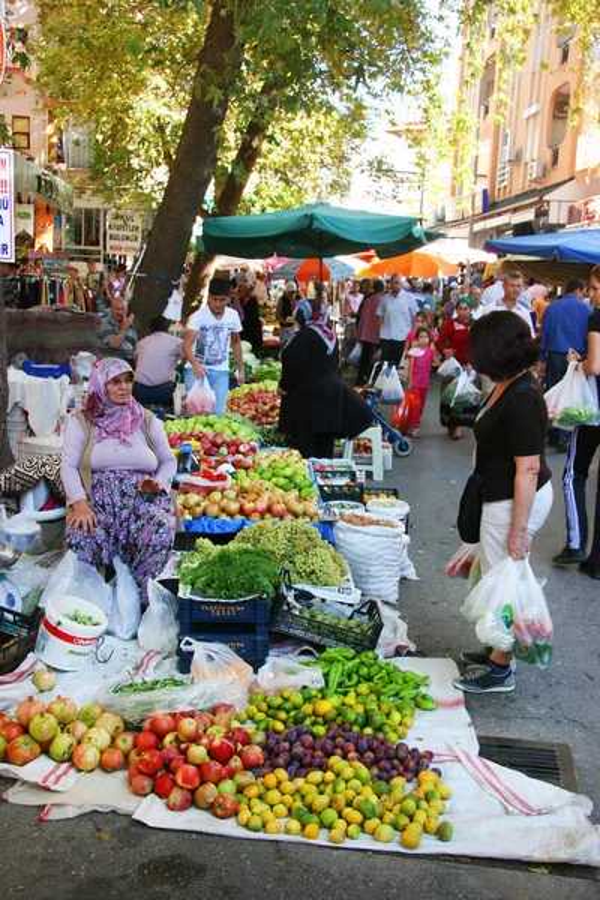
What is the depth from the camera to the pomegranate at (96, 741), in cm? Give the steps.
Edge pixels: (85, 732), (110, 744)
Real size across the view ~ 12.7 cm
Size in the image = sqrt((110 - 85)**2 + (744 - 732)**2) = 28 px
Focal length ~ 890 px
Distance from the camera = focal length * real size / size in the image = 890 * 12.7 / 28 = 403.7 cm
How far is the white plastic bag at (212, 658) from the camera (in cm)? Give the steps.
Edge pixels: (181, 644), (249, 682)
Real size across the view ~ 41.1 cm
Size in the image = sqrt((249 - 181)**2 + (682 - 644)**2) = 78 px
Distance from the camera = focal length * real size / size in the image = 890 * 41.1 / 78 = 469.0 cm
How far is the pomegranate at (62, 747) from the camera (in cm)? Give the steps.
Edge pixels: (67, 732), (56, 762)
Real size across the view ~ 13.9 cm
Size in the image = sqrt((67 - 56)**2 + (762 - 732)**2) = 32 px
Distance from the camera = focal length * real size / size in the image = 890 * 13.9 / 32 = 386.6 cm
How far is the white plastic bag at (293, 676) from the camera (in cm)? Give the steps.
Edge pixels: (255, 681), (322, 676)
Real size across the view ~ 34.3 cm
Size in the image = sqrt((322 - 255)**2 + (681 - 676)**2) = 67 px
Distance from the camera = focal length * real size / size in the image = 890 * 34.3 / 67 = 455.6 cm
